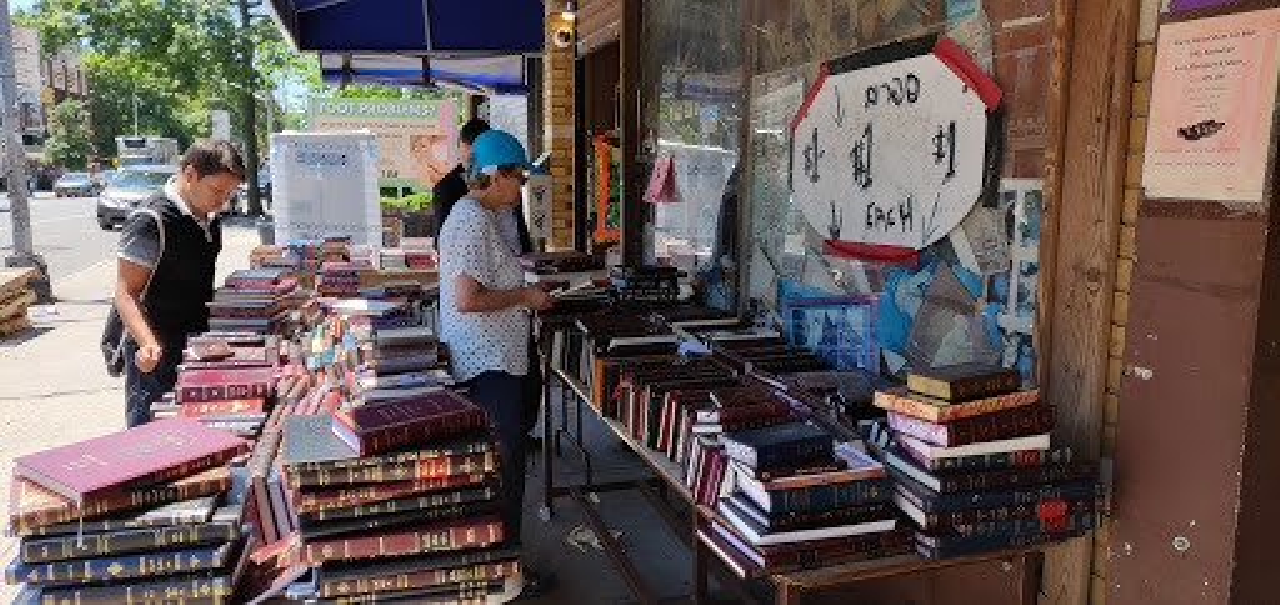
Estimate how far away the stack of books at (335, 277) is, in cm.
681.6
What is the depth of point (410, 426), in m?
2.170
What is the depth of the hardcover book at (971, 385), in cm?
217.0
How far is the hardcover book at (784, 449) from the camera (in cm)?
212.1
